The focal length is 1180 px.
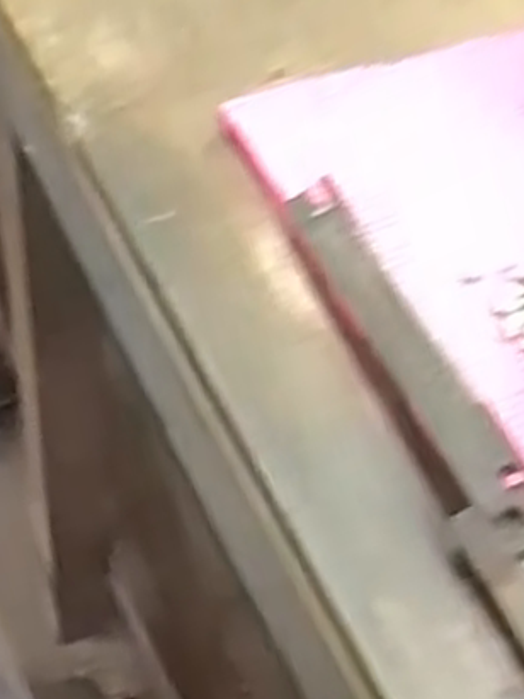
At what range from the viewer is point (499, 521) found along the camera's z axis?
0.36m

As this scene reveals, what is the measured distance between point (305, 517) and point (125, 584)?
628 millimetres

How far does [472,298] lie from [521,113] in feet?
0.40

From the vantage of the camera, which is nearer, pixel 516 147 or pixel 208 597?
pixel 516 147

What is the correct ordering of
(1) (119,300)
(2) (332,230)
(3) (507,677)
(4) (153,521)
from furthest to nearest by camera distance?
1. (4) (153,521)
2. (1) (119,300)
3. (2) (332,230)
4. (3) (507,677)

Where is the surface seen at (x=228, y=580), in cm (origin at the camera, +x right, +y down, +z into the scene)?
(-3.2, 22.0, 112.0)

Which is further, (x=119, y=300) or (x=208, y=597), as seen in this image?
(x=208, y=597)

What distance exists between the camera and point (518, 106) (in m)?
0.51

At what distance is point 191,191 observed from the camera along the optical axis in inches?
18.45

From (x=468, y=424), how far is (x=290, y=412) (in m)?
0.06

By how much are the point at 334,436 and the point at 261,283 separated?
0.07 metres

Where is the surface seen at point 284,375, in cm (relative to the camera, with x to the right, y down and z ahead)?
(0.8, 0.9, 41.8)

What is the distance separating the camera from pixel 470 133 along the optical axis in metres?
0.51

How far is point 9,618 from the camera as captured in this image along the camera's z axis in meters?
1.14

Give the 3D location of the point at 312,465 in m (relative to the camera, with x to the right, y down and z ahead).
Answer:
(0.016, 0.039, 0.396)

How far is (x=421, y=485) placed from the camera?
398 mm

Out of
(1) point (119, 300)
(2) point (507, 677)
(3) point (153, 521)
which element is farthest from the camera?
(3) point (153, 521)

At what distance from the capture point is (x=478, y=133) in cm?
51.0

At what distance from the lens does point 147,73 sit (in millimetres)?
506

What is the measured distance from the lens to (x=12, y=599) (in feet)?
3.75

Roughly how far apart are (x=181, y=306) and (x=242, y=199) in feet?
0.19

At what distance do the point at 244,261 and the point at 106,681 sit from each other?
2.357 ft

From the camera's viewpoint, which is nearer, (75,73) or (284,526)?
(284,526)
